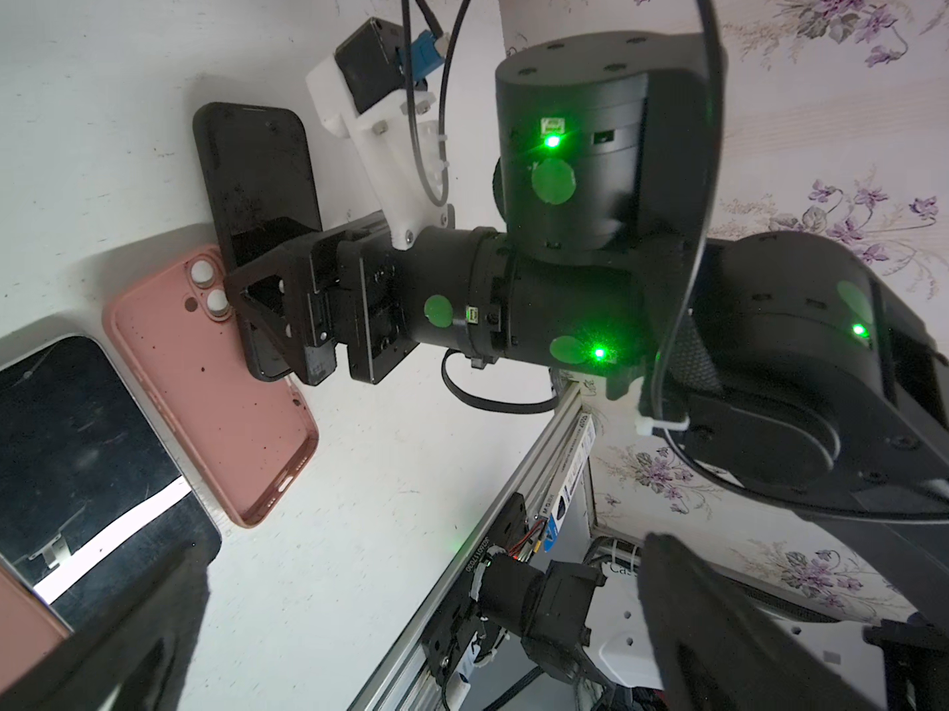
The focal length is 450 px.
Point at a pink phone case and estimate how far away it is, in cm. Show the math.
Pixel: (244, 427)
Opposite edges: (153, 275), (285, 489)
Size in the image = sqrt((285 - 153)**2 + (489 - 275)**2) = 251 px
True size ~ 15.3 cm
Distance = focal length * true size / size in the image = 450 * 15.3 / 251 = 27.4 cm
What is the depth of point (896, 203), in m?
0.433
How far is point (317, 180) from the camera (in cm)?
31.6
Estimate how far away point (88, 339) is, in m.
0.211
